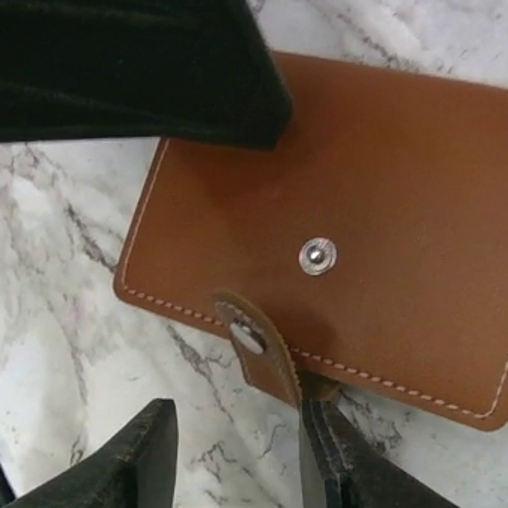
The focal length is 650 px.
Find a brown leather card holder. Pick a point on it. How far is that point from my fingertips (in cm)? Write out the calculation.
Where the fingertips would meet: pixel (239, 412), depth ≈ 14.9 cm
Brown leather card holder: pixel (385, 230), depth ≈ 14.9 cm
Forward = object depth - fingertip depth = 14.9 - 14.9 = 0.0 cm
Right of the fingertips ≈ 3.3 cm
Down from the fingertips ≈ -4.2 cm
Straight-line distance = sqrt(forward^2 + right^2 + down^2) = sqrt(0.0^2 + 3.3^2 + (-4.2)^2) = 5.3 cm
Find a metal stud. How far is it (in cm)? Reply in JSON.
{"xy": [319, 253], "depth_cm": 15.4}
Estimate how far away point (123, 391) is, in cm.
19.7
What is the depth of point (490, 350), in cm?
13.9
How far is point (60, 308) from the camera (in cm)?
20.7
